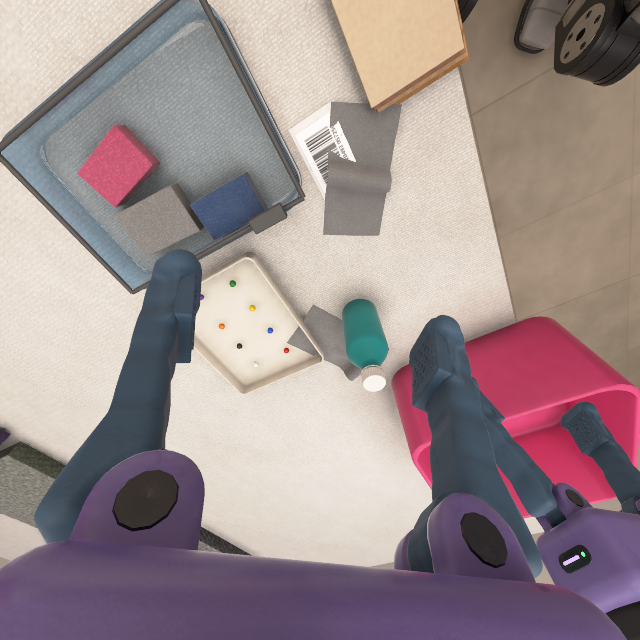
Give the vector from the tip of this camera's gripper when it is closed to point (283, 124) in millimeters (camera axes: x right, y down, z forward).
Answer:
(-41, -223, 205)

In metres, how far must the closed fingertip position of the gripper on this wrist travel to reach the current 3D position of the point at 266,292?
0.336

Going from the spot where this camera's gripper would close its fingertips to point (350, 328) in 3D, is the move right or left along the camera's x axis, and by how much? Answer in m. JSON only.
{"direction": "right", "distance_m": 0.045}

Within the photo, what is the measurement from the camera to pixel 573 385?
14.79 inches

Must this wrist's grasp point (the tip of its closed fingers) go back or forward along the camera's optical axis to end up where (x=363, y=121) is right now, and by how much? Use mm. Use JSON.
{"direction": "forward", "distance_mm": 202}

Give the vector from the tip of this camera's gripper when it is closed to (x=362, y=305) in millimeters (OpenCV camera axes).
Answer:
(67, -18, 312)

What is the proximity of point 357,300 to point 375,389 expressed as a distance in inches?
6.15

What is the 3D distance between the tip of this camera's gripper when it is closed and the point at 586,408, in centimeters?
26.4

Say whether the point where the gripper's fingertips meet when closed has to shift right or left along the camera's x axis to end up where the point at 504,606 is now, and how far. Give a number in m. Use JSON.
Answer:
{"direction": "right", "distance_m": 0.027}

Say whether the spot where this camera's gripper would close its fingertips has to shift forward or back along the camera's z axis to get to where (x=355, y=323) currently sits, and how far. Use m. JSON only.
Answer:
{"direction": "forward", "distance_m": 0.278}

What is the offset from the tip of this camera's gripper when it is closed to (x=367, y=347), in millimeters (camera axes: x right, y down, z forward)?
(63, 40, 242)

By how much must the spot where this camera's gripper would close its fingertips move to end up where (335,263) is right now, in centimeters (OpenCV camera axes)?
(2.5, -7.9, 30.0)

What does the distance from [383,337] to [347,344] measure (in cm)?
4.9

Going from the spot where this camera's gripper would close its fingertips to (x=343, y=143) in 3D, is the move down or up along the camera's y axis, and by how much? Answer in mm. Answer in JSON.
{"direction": "up", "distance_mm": 205}

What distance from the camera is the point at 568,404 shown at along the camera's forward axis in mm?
583

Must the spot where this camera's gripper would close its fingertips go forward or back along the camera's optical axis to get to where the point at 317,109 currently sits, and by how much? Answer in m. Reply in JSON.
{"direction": "forward", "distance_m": 0.198}

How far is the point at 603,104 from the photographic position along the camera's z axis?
0.914 m

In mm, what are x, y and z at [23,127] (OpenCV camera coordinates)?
(-301, -196, 298)

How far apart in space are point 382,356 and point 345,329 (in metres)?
0.073

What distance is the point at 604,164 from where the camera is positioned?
1006mm
